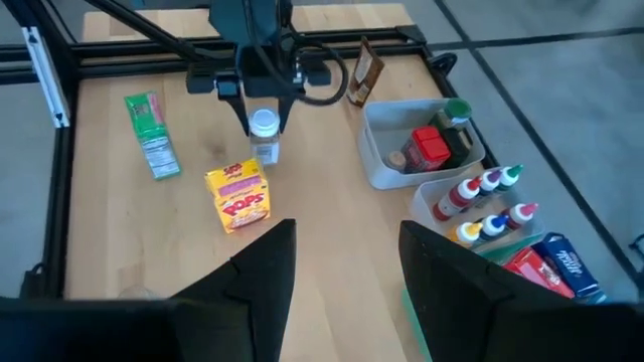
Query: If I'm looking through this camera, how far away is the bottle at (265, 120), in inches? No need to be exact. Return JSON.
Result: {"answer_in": 18}
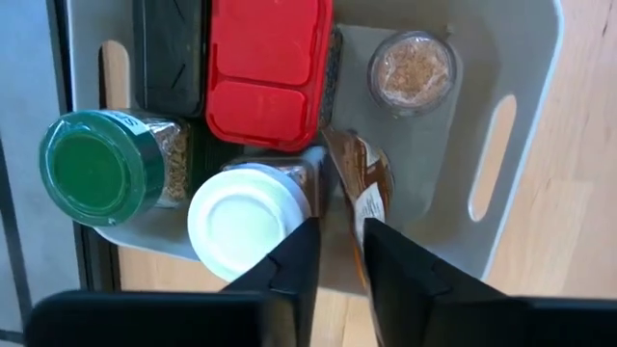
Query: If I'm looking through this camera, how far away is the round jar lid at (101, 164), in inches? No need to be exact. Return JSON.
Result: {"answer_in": 4}
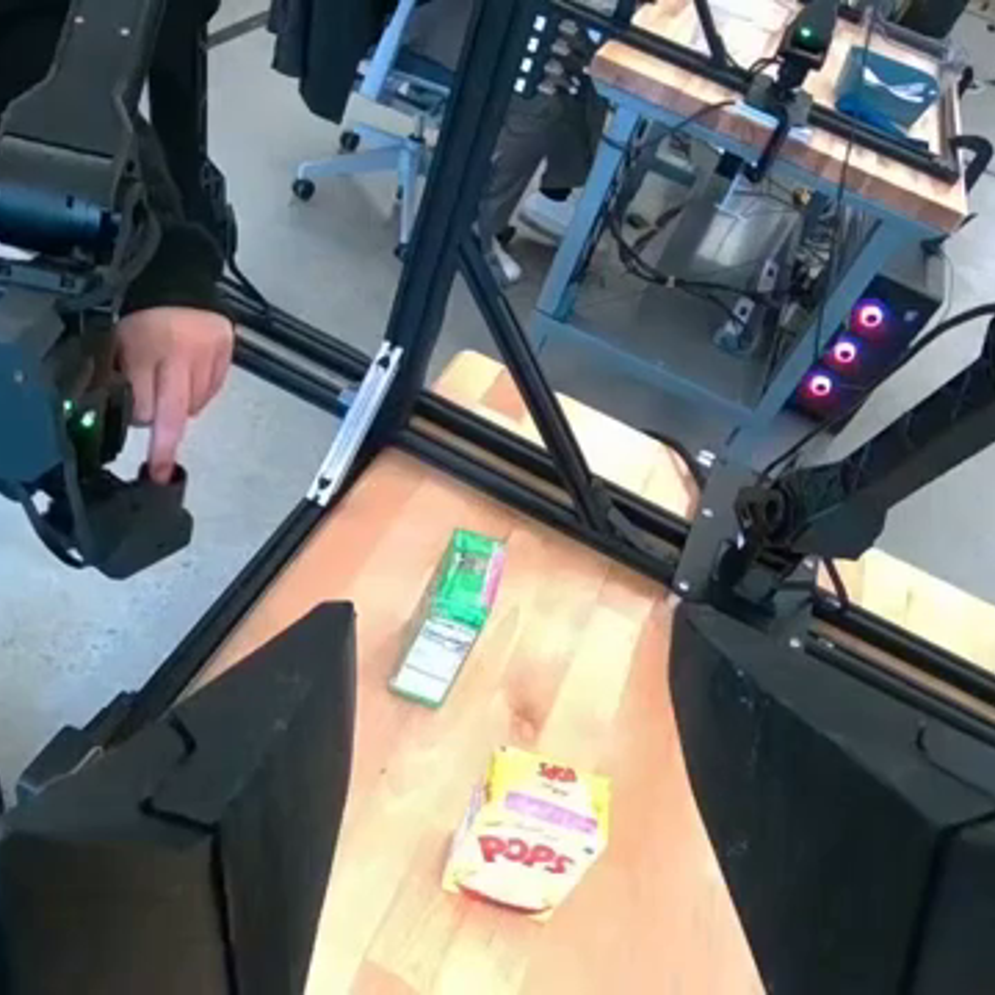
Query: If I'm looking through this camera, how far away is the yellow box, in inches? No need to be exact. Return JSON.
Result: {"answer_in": 20}
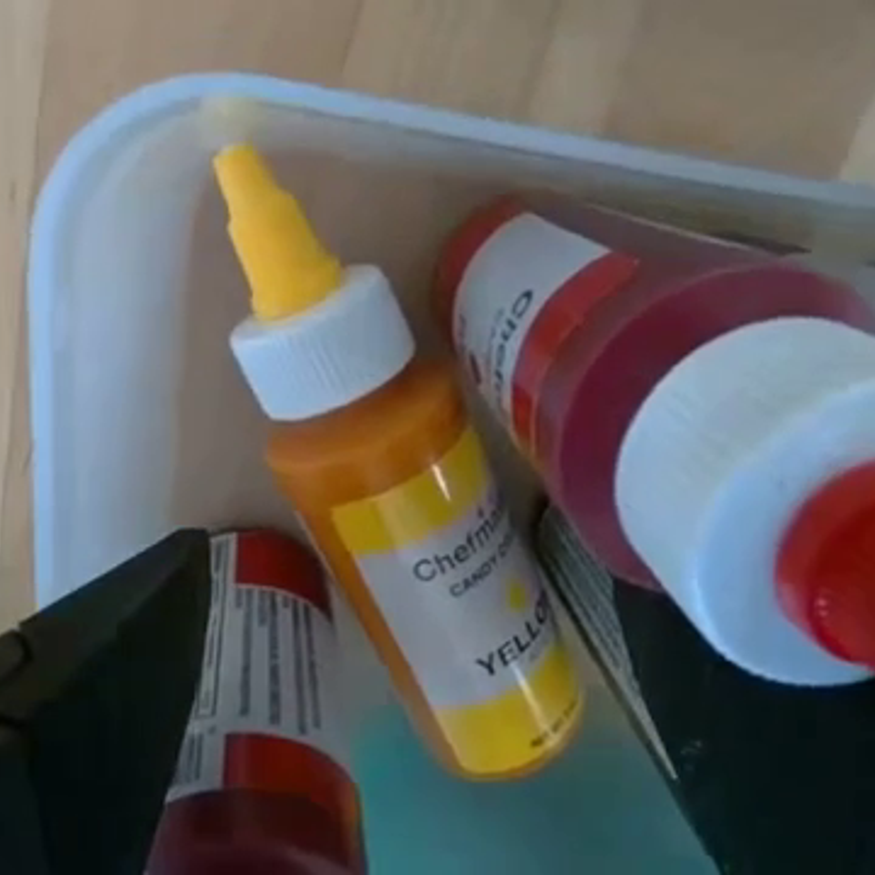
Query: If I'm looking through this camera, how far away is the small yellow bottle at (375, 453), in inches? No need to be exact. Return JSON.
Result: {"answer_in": 4}
